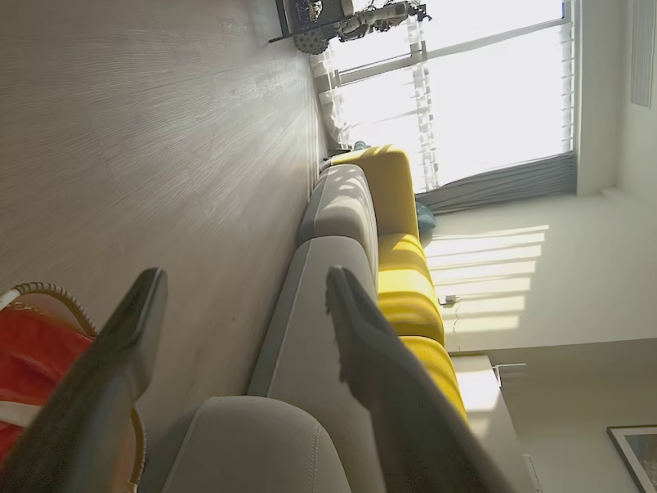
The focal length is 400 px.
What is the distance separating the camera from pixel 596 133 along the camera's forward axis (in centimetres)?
393.5

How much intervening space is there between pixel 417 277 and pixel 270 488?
81.88 inches

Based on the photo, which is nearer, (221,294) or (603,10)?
(221,294)

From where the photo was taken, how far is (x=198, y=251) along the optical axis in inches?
40.00

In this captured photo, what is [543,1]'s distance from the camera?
3.559m

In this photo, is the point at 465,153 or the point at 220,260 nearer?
the point at 220,260

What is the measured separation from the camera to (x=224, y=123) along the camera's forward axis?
132.6 cm

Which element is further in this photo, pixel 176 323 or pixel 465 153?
pixel 465 153

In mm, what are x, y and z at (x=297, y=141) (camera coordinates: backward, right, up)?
(-2518, -198, 670)

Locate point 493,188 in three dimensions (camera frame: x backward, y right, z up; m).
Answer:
(-4.110, 1.553, 0.561)

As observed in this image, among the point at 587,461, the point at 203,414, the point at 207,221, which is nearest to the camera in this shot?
the point at 203,414

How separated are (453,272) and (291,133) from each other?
1.646m

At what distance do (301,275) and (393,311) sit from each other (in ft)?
2.671

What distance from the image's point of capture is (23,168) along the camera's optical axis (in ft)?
1.652

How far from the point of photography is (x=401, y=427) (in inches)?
2.97

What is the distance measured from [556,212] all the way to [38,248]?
13.559ft

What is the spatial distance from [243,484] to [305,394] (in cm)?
48.1

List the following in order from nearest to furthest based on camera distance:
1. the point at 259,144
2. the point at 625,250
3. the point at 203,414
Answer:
the point at 203,414 < the point at 259,144 < the point at 625,250

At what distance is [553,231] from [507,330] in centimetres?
142.9

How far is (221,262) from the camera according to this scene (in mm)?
1146

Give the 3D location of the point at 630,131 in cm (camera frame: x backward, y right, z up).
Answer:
(-382.8, 259.8, 100.7)

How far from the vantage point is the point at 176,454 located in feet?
2.033

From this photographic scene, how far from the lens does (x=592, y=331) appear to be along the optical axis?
248.6cm
